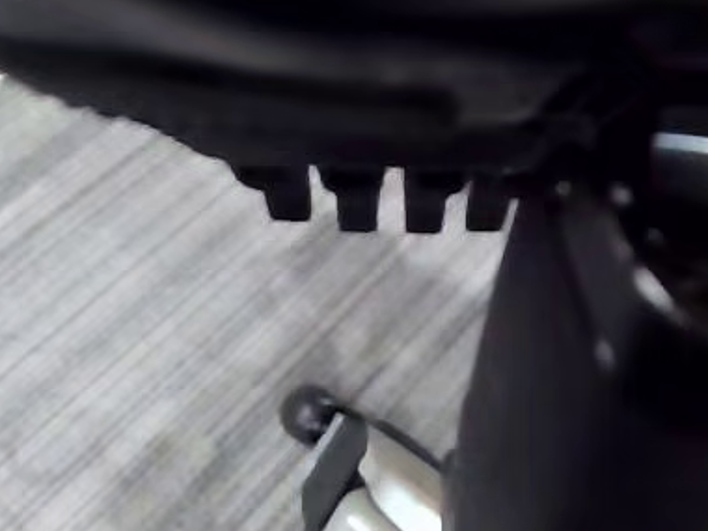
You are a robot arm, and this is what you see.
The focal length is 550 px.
### For my depth test, please say which of the spot at pixel (636, 503) and the spot at pixel (271, 492) is the farther object.
the spot at pixel (271, 492)

### how far away is the spot at pixel (10, 306) from the spot at pixel (110, 381)
Don't use digits.
thirteen centimetres

### Tell me how far into the scene the spot at pixel (222, 347) sits, measured from the camera. Don't use digits.
sixty-two centimetres

### From the camera, how far is the spot at pixel (97, 457)? Don't use digits.
fifty-nine centimetres

### Quick sanity check: the spot at pixel (403, 354) more than 110 centimetres out from the camera?
no

### Estimate the camera's range to the spot at pixel (110, 381). Don't use digits.
sixty-one centimetres

